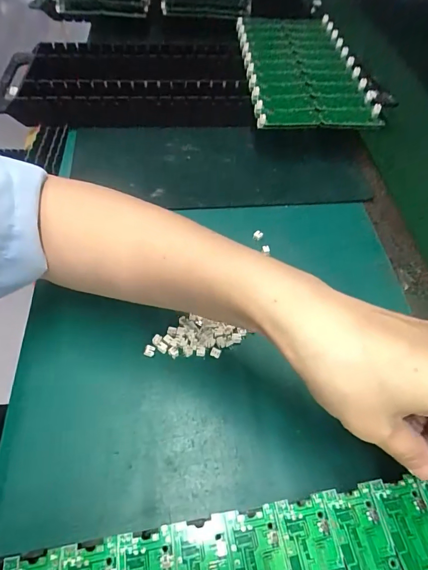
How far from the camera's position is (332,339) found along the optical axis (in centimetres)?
16.1

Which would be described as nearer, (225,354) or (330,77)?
(225,354)

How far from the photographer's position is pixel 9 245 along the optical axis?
211 mm

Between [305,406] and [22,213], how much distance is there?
0.687ft

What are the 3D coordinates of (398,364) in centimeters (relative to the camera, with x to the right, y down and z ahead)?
(7.5, 3.2, 15.4)

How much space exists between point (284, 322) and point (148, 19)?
601mm

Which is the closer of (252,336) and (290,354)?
(290,354)

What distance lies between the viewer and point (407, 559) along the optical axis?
0.18 meters

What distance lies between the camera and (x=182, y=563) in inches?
6.88

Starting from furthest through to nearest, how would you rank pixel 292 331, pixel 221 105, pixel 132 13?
pixel 132 13 > pixel 221 105 > pixel 292 331

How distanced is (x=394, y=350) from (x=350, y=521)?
0.313 ft

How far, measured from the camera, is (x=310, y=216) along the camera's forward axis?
0.37m

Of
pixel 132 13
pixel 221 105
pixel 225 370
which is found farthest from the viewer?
pixel 132 13

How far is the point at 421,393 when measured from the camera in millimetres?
151

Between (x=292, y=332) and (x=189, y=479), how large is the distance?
4.93 inches

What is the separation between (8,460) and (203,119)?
386 millimetres

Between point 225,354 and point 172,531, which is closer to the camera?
point 172,531

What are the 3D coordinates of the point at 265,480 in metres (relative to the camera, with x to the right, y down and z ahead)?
(0.031, 0.116, 0.225)

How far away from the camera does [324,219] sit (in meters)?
0.37

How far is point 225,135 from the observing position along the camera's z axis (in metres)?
0.43

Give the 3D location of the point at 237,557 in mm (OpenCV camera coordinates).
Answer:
(11, 128, 177)

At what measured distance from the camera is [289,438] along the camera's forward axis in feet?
0.78

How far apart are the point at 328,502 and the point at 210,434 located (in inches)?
3.17
